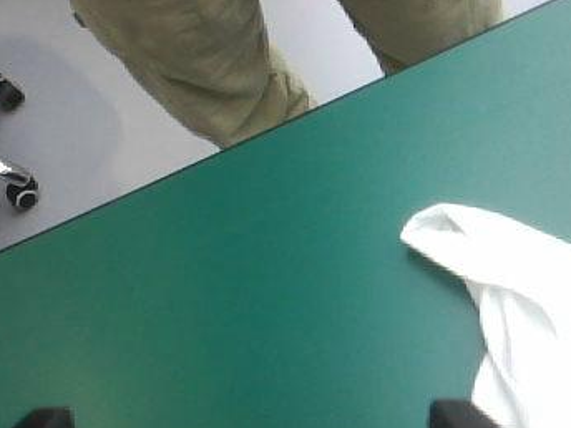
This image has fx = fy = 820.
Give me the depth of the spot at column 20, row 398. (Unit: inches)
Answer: Estimated at 18 in.
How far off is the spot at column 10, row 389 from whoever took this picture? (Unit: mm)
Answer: Looks like 464 mm.
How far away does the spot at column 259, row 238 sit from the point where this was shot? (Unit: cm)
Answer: I'd say 46 cm.
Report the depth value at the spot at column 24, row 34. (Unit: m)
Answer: 1.97 m.
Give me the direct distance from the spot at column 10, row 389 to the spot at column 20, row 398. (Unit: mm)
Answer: Just about 10 mm.
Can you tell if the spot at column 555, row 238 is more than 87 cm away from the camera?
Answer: no
